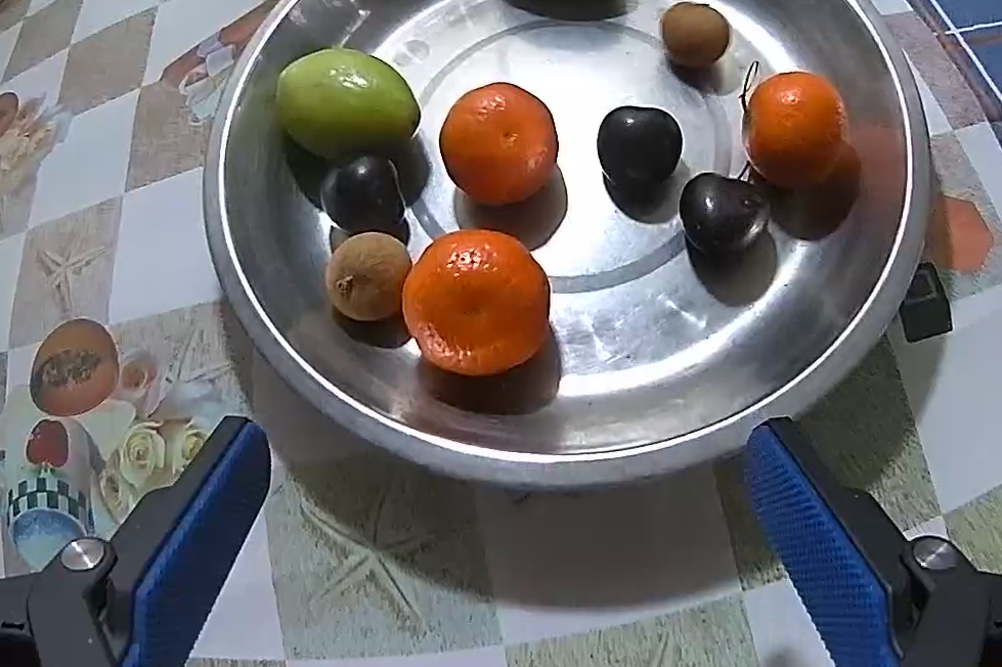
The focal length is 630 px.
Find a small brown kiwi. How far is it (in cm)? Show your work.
Location: (365, 270)
Opposite edges: (355, 320), (377, 231)
Apparent span = √((377 - 355)² + (320 - 231)²) = 92 px
Physical span ≈ 2.7 cm
Distance from the camera = focal length · physical span / apparent span = 630 · 2.7 / 92 = 18.5 cm
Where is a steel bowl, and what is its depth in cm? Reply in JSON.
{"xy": [667, 353], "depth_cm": 17.5}
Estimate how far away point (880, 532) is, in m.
0.071
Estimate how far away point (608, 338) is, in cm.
18.0
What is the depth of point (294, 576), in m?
0.161
